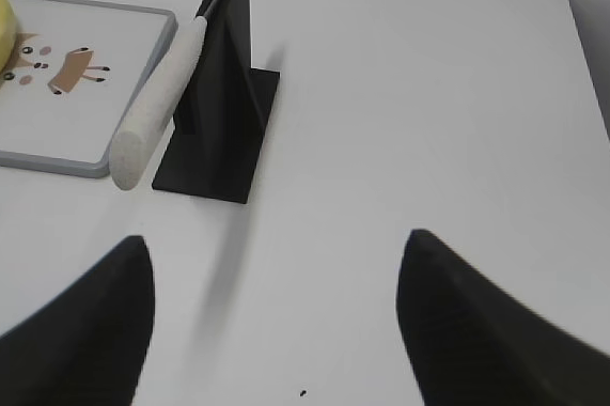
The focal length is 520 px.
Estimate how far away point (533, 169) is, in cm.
45.2
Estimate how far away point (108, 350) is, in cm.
9.0
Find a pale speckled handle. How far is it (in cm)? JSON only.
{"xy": [139, 133], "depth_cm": 26.0}
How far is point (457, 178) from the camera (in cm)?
44.2
